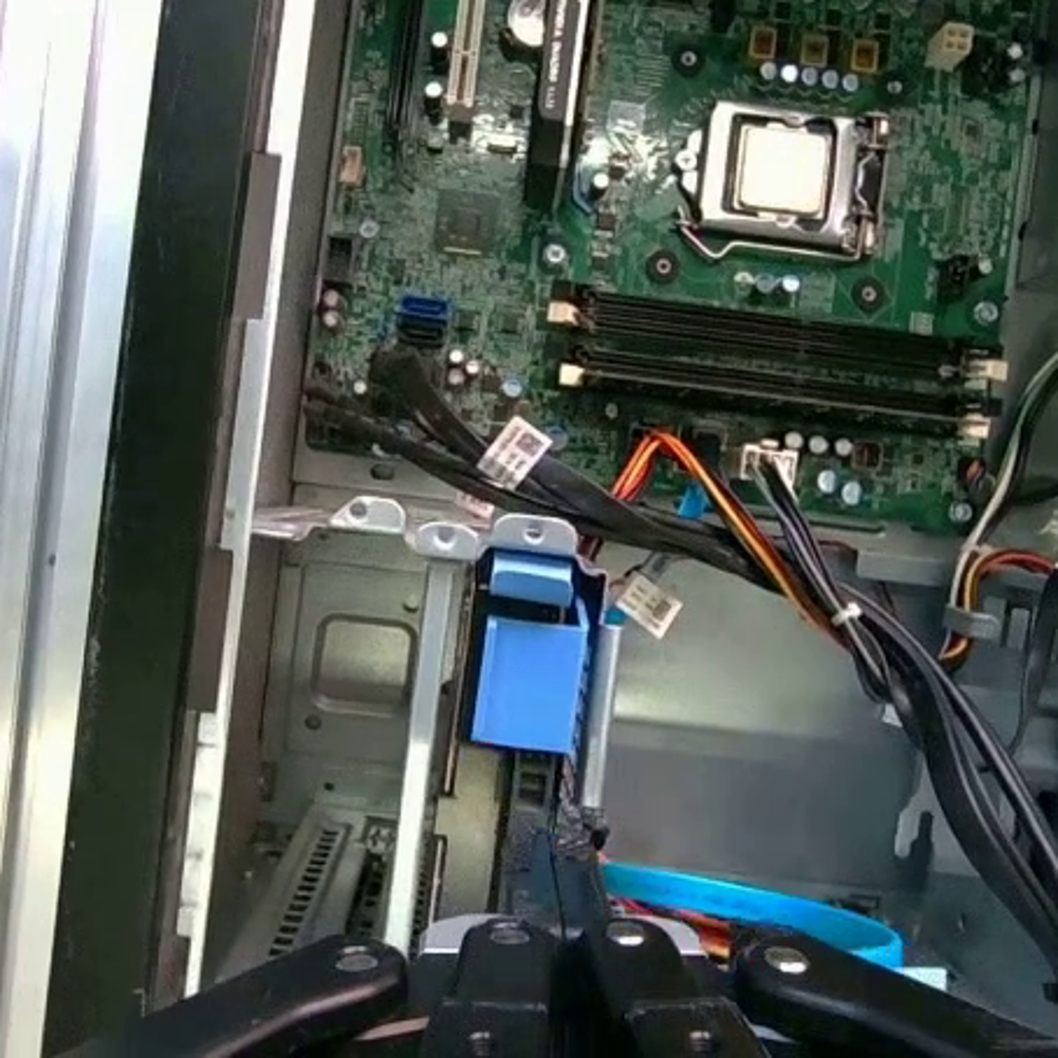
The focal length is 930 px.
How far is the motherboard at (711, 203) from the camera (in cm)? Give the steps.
Actual size ≈ 24.5 cm
Opposite edges: (338, 161), (1015, 238)
Apparent size = √((1015 - 338)² + (238 - 161)²) = 681 px
Depth = focal length · actual size / apparent size = 930 · 24.5 / 681 = 33.5 cm
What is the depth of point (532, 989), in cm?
10.0
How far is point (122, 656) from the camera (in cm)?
17.1
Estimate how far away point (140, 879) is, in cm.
17.2
